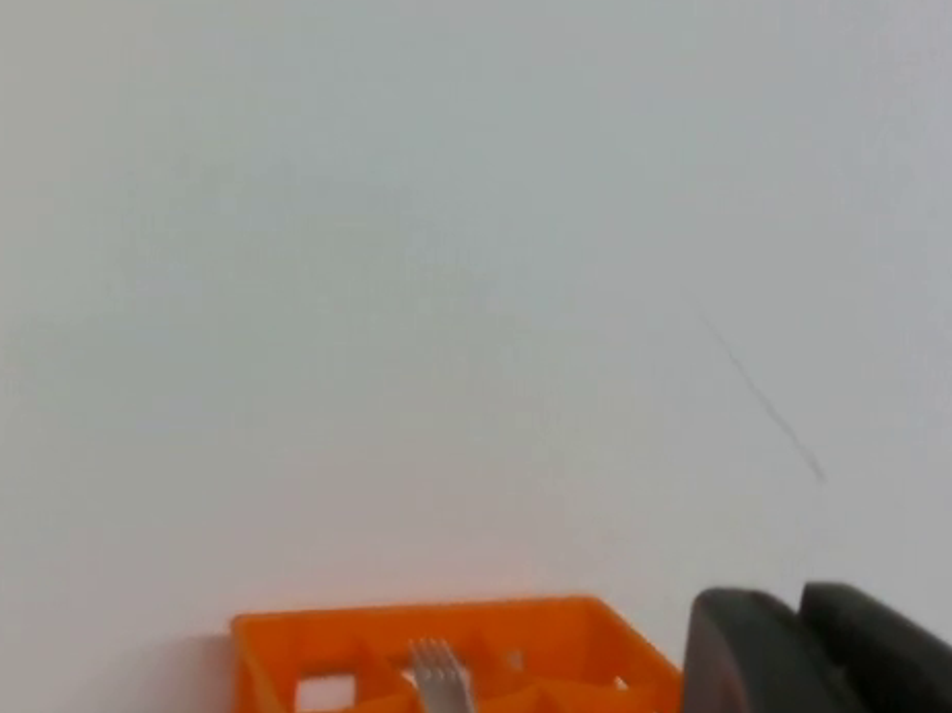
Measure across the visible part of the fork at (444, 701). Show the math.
Real span ≈ 2.3 cm
Edge pixels: (423, 709), (473, 691)
Apparent span = √((473 - 423)² + (709 - 691)²) = 53 px
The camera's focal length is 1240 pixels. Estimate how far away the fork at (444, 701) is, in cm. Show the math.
Depth = focal length · real span / apparent span = 1240 · 2.3 / 53 = 53.8 cm
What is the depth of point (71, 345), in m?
0.541
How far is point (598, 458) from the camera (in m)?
0.638
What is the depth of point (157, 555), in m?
0.582
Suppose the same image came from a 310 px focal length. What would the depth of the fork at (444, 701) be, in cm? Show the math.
Depth = focal length · real span / apparent span = 310 · 2.3 / 53 = 13.5 cm
